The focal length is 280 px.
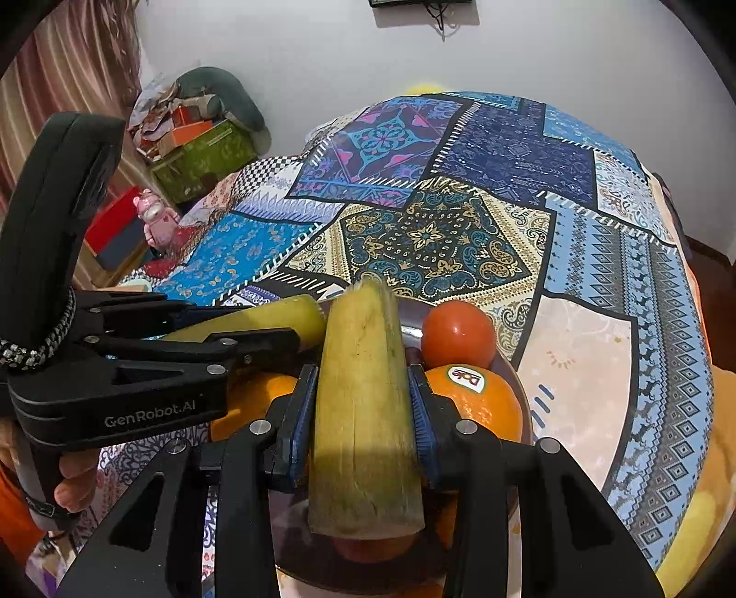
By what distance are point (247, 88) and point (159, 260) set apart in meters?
1.065

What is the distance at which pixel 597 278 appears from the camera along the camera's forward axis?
0.188m

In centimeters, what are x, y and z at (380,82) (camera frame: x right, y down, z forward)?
(8.8, -96.1, 95.2)

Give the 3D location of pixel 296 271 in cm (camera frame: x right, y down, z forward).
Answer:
(-6.2, -3.3, 27.2)

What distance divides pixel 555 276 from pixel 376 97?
1210 mm

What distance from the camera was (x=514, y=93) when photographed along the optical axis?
78.4cm

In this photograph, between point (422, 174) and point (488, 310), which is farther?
point (422, 174)

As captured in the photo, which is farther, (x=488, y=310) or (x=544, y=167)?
(x=544, y=167)

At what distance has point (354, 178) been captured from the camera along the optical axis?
1.181ft

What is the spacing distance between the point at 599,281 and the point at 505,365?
13.6 cm

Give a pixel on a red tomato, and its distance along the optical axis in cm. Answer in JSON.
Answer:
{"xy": [457, 333], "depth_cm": 14.8}

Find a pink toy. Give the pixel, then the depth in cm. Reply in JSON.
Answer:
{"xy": [156, 221], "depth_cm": 70.7}

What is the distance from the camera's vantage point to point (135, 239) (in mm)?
733

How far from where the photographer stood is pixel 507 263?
0.225 metres

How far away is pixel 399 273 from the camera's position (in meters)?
0.241

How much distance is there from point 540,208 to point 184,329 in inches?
12.79

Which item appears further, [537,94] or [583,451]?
[537,94]

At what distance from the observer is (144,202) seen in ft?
2.182

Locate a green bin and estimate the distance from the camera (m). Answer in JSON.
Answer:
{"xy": [202, 152], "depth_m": 1.073}

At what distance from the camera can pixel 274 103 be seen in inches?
45.23
